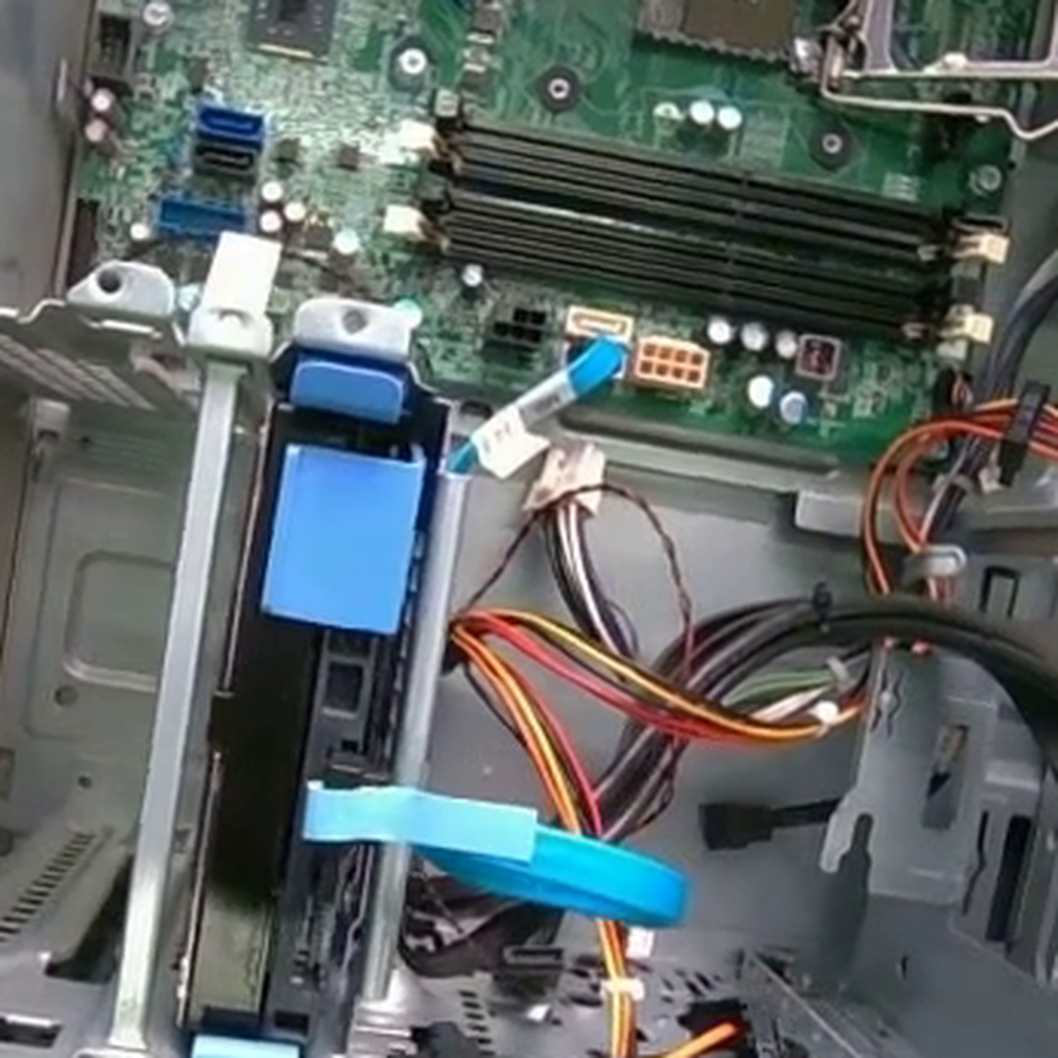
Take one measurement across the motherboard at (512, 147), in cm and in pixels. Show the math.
Real size ≈ 24.2 cm
Opposite edges: (86, 107), (1002, 195)
Apparent size = sqrt((1002 - 86)^2 + (195 - 107)^2) = 920 px
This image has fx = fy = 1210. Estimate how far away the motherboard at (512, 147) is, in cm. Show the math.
Distance from the camera = focal length * real size / apparent size = 1210 * 24.2 / 920 = 31.8 cm
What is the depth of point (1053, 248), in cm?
33.3
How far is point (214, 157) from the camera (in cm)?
30.3
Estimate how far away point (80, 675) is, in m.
0.333
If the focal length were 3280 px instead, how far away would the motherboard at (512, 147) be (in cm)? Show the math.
Distance from the camera = focal length * real size / apparent size = 3280 * 24.2 / 920 = 86.3 cm
